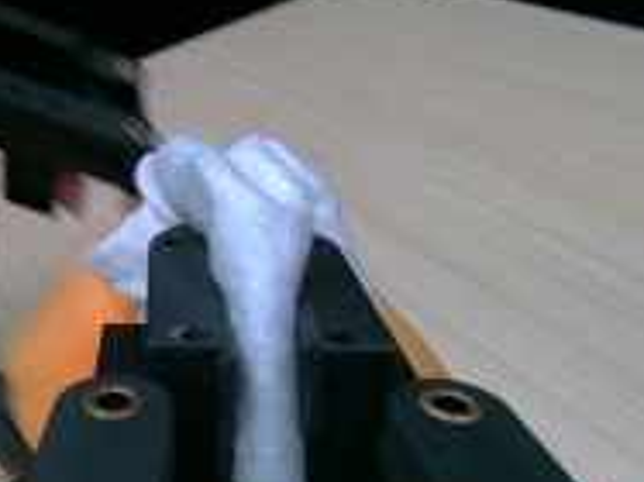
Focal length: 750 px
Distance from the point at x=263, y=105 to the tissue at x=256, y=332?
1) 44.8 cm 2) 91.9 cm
1
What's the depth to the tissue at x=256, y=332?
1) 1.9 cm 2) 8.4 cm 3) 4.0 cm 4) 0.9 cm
2
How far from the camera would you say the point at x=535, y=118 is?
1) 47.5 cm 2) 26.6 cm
1
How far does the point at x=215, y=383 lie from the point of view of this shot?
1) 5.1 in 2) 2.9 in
2
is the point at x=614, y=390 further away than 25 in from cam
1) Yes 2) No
2
